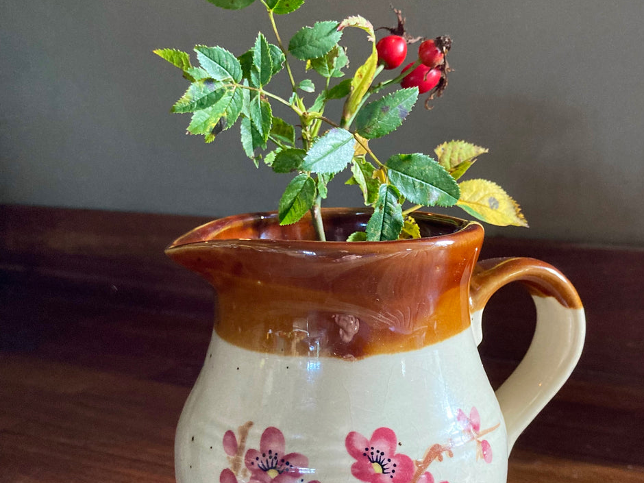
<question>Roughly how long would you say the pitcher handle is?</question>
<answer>Approx. 7.3 cm</answer>
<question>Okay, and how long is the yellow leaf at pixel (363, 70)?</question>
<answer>Approx. 3.6 cm</answer>
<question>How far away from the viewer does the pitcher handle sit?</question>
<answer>Approx. 44.1 cm</answer>
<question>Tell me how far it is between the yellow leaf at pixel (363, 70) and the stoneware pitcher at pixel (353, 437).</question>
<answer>Approx. 12.3 cm</answer>
